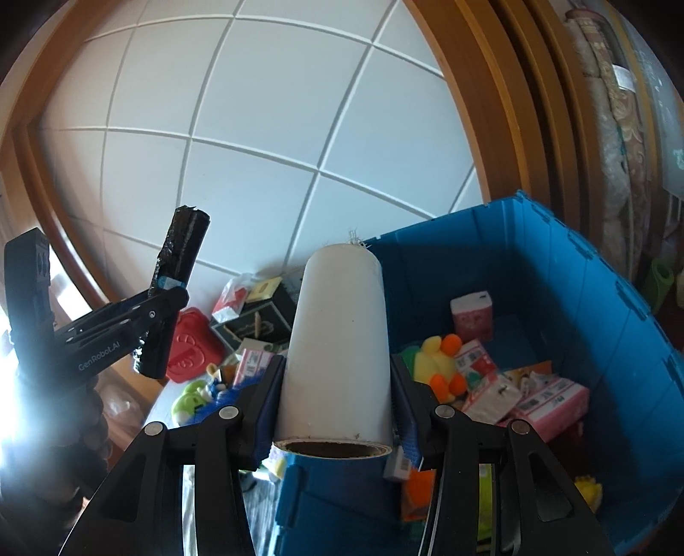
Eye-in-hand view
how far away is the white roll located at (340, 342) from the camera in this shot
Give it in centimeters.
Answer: 10.1
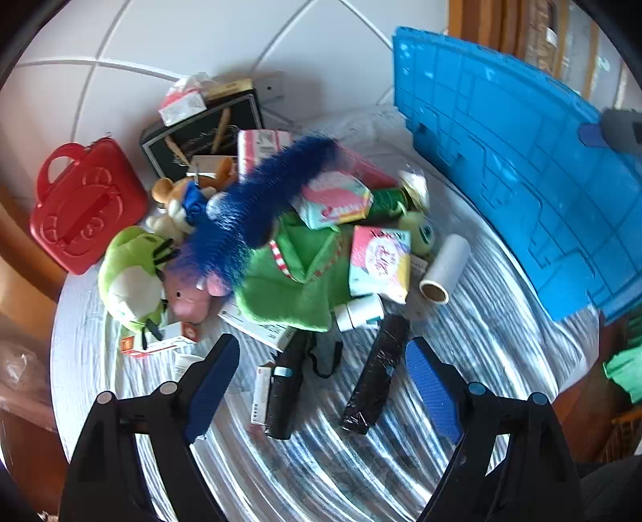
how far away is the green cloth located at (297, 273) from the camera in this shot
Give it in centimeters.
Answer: 28.4
